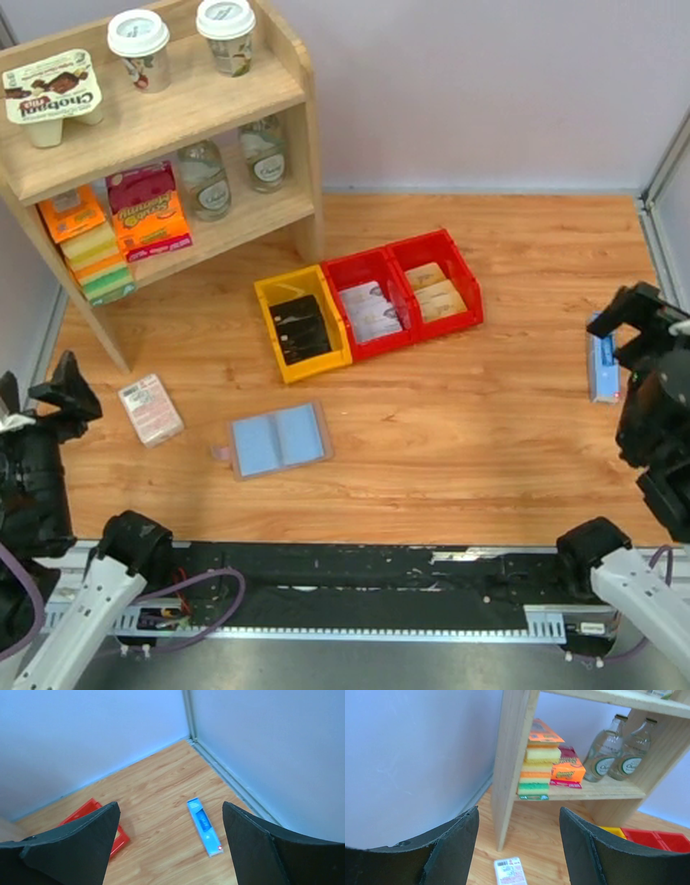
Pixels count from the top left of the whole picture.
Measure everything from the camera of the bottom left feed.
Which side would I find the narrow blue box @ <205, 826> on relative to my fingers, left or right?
right
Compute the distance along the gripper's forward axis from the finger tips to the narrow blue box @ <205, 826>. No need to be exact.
132 mm
